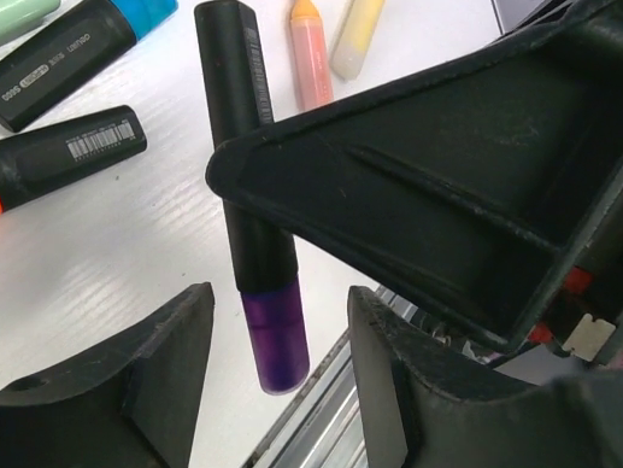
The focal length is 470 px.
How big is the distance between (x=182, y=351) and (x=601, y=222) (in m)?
0.097

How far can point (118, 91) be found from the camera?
0.232m

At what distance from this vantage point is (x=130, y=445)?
77mm

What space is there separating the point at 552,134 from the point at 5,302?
0.212m

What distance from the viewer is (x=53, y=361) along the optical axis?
20.9cm

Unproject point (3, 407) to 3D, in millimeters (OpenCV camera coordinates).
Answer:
(-30, 17, 44)

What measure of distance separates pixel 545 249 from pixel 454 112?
34 mm

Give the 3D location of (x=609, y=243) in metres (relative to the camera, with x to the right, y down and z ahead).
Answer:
(0.063, 0.002, 0.101)

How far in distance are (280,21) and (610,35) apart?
25.2cm

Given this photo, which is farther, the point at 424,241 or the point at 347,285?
the point at 347,285

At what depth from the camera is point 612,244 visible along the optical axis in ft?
0.332

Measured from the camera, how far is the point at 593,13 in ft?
0.275

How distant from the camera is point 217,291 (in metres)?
0.270

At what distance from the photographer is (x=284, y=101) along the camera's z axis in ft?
1.005

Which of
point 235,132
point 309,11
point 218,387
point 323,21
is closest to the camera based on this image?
point 235,132

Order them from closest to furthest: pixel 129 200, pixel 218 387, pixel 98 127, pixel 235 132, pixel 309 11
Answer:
pixel 235 132 < pixel 98 127 < pixel 129 200 < pixel 218 387 < pixel 309 11

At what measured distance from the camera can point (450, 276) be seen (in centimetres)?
10.8

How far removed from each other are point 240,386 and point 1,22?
21.6cm

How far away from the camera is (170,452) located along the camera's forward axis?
0.330 ft

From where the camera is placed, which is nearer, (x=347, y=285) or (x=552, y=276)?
(x=552, y=276)

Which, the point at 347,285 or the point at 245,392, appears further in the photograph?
the point at 347,285

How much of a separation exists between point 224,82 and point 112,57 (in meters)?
0.136

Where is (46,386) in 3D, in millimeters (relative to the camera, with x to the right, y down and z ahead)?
(-40, 23, 69)
